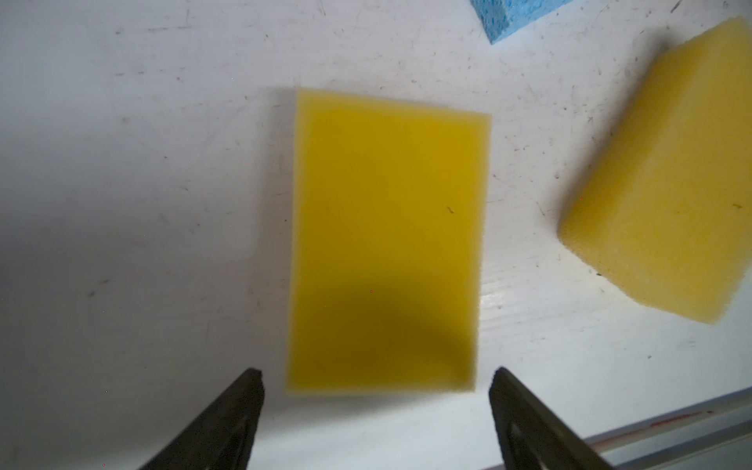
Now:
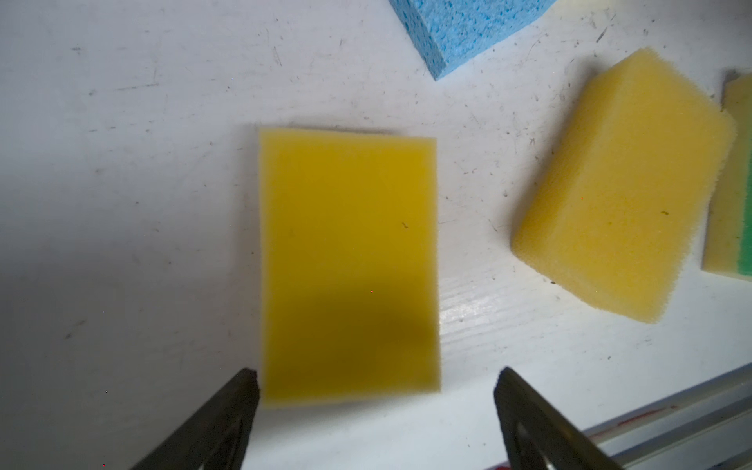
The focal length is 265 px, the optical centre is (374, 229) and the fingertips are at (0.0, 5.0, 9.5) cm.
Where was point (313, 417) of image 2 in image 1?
[333, 405]
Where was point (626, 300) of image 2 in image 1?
[685, 298]
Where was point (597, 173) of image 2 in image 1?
[668, 156]
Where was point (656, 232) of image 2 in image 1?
[725, 226]
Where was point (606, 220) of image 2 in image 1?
[672, 209]
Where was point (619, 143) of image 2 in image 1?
[695, 125]
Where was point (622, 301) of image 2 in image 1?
[681, 298]
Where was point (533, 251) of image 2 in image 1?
[586, 238]
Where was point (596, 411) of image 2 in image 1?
[630, 410]
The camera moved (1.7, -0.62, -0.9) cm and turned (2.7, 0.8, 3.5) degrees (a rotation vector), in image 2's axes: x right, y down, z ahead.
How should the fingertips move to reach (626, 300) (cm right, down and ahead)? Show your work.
Same point in image 1: (685, 298)
Lens distortion: small
With the camera's turn undone = (685, 298) rotated by (-2.7, -0.8, -3.5) degrees = (684, 291)
Parallax in x = 684 − 626 = 58 px
Pixels from centre = 684 − 374 = 310 px
Depth = (focal length × move right − pixels from centre × move ahead) / parallax = (265 × 1.7 − 310 × (-0.9)) / 58 = (450.5 − (-279)) / 58 = 729.5 / 58 = 12.6 cm
Right of the camera ≈ 12.0 cm
Down from the camera ≈ 3.2 cm
From the fingertips = (right, down, depth) − fingertips = (12.0, 3.2, 12.6) − (0.0, 5.0, 9.5) = (12.0, -1.8, 3.1) cm
Between the fingers? no
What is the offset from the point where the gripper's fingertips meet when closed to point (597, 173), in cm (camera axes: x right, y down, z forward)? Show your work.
Same point in image 1: (668, 156)
Lens distortion: small
With the camera's turn undone = (668, 156) rotated by (-2.7, -0.8, -3.5) degrees = (652, 153)
Parallax in x = 652 − 597 = 55 px
Pixels from centre = 652 − 374 = 278 px
Depth = (focal length × move right − pixels from centre × move ahead) / parallax = (265 × 1.7 − 278 × (-0.9)) / 55 = (450.5 − (-250.2)) / 55 = 700.7 / 55 = 12.7 cm
Right of the camera ≈ 10.7 cm
Down from the camera ≈ -2.5 cm
From the fingertips = (right, down, depth) − fingertips = (10.7, -2.5, 12.7) − (0.0, 5.0, 9.5) = (10.7, -7.5, 3.2) cm
Between the fingers? no
